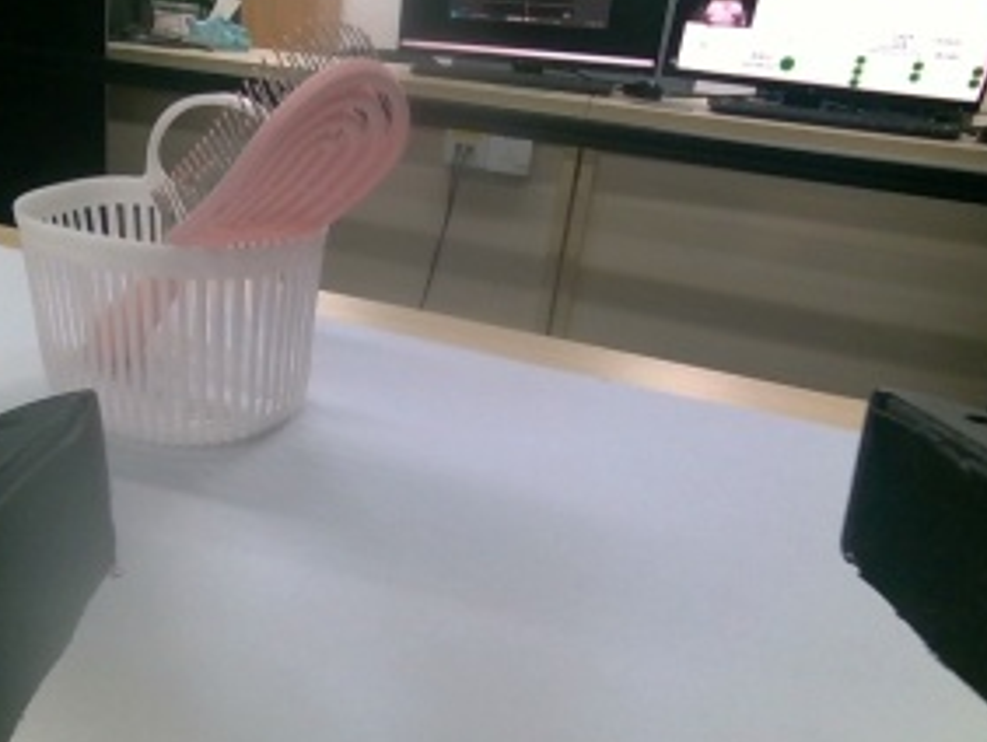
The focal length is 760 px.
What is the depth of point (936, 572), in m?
0.077
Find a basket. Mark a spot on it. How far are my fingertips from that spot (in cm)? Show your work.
Where the fingertips would meet: at (468, 407), depth ≈ 11.2 cm
Basket: at (176, 323), depth ≈ 30.4 cm
Forward = object depth - fingertip depth = 30.4 - 11.2 = 19.2 cm
Right of the fingertips ≈ -10.1 cm
Down from the fingertips ≈ -2.2 cm
Total distance = √(forward² + right² + down²) = √(19.2² + (-10.1)² + (-2.2)²) = 21.8 cm
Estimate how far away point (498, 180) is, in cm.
150.2
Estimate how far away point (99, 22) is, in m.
1.326
